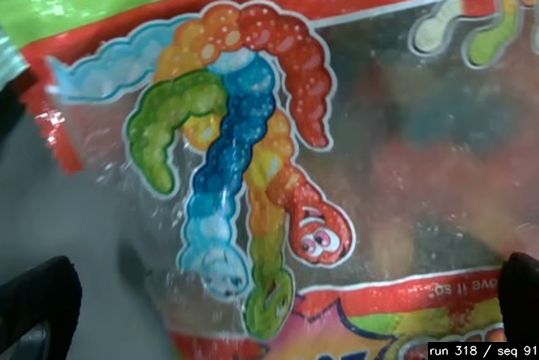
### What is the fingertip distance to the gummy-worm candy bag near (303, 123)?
Approximately 3.8 cm.

